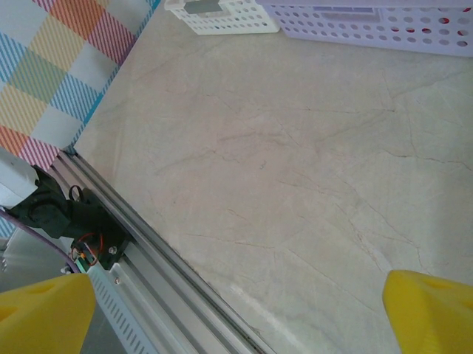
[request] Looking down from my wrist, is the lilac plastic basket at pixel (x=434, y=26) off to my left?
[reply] no
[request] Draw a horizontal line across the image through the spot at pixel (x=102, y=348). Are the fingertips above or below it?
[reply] above
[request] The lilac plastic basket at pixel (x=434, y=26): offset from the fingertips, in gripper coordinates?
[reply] right 18.7 cm, up 8.1 cm, forward 24.0 cm
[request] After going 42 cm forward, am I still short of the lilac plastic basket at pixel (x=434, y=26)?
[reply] no
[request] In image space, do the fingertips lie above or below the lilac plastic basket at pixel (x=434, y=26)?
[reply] below
